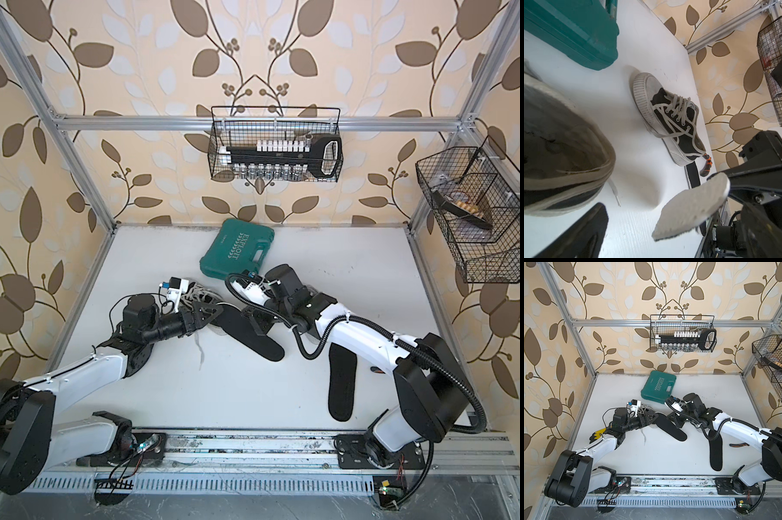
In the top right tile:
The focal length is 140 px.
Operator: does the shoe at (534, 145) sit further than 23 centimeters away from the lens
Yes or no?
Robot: no
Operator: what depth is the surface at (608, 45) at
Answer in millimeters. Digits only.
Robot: 212
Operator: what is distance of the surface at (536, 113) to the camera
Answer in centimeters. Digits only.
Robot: 14.3
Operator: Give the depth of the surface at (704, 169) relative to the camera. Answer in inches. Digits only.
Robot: 21.2
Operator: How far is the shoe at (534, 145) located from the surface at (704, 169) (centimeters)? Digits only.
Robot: 51.3
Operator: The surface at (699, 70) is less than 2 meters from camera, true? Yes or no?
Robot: yes
